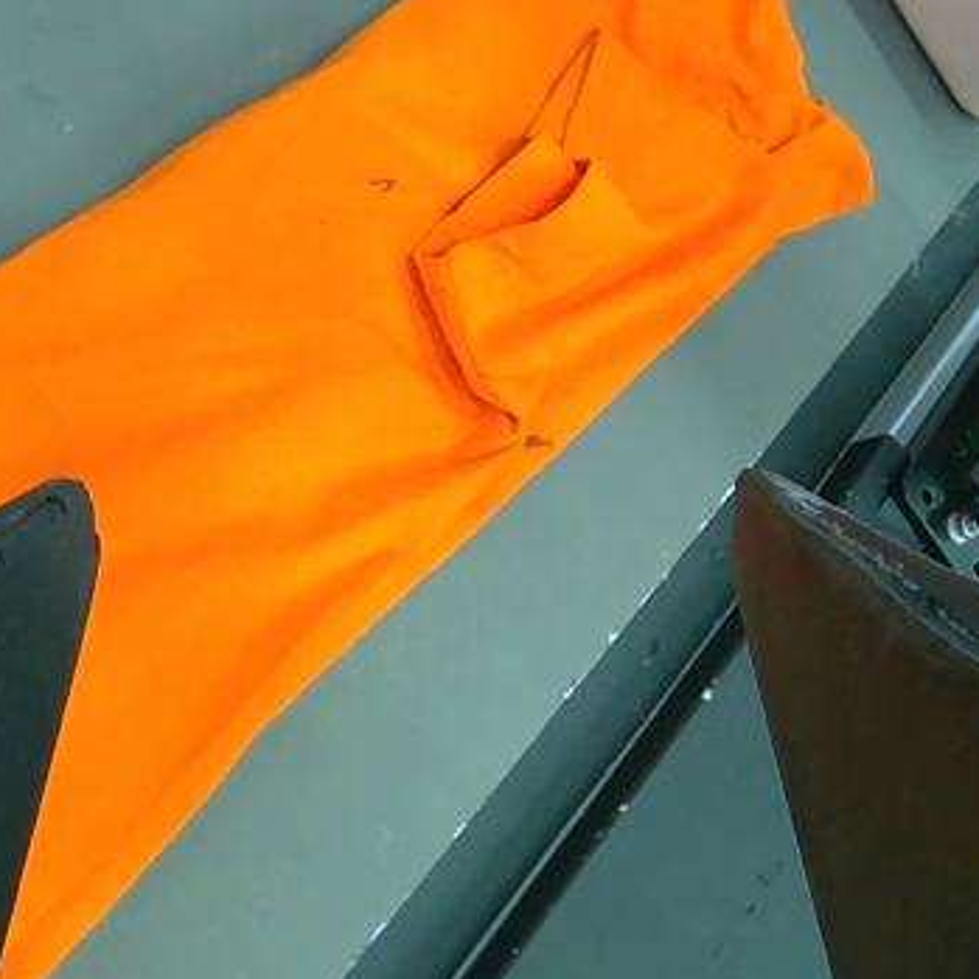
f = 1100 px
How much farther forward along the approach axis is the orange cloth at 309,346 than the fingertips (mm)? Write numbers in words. One hundred thirty-four millimetres.
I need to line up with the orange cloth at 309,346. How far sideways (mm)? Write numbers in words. Left by thirty millimetres.
